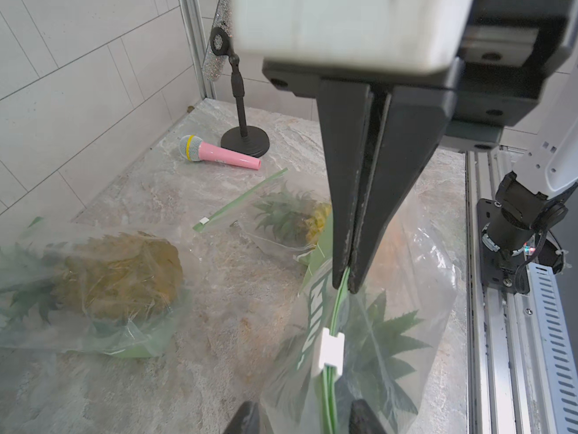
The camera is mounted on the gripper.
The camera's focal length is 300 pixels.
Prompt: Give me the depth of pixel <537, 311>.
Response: 42.5 centimeters

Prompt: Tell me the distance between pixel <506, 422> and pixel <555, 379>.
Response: 10.0 centimeters

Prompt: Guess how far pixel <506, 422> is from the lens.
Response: 33.7 centimeters

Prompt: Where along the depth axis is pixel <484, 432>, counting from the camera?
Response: 33.0 centimeters

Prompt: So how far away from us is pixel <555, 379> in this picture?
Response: 36.4 centimeters

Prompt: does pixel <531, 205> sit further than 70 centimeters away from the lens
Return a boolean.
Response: False

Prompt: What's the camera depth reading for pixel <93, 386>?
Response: 37.3 centimeters

